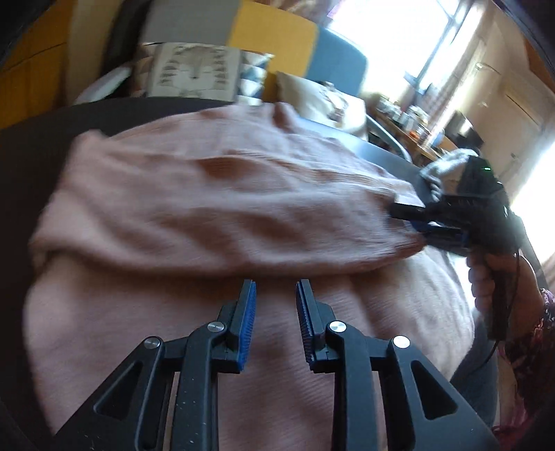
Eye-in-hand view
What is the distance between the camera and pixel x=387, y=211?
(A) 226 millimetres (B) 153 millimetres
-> A
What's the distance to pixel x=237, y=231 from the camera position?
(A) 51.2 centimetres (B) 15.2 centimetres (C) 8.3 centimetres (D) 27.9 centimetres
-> B
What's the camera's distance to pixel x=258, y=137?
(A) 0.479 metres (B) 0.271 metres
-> B
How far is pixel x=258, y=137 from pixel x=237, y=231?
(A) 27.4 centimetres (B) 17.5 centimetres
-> B
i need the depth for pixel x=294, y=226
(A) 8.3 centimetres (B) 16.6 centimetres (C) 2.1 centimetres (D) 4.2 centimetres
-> B
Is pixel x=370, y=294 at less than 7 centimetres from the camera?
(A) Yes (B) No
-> B
